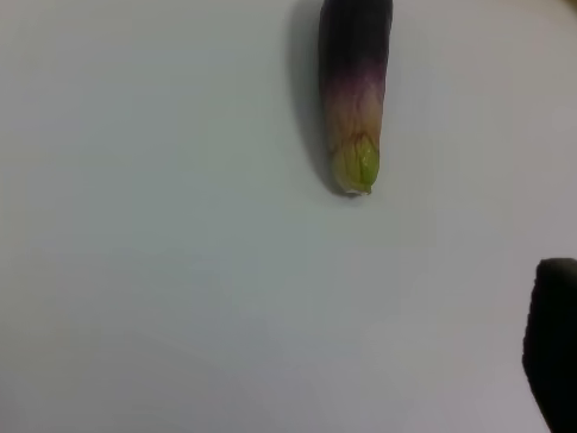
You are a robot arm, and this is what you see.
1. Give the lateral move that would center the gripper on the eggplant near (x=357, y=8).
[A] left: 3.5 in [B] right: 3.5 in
B
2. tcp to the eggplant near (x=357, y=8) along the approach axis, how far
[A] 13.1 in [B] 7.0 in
A
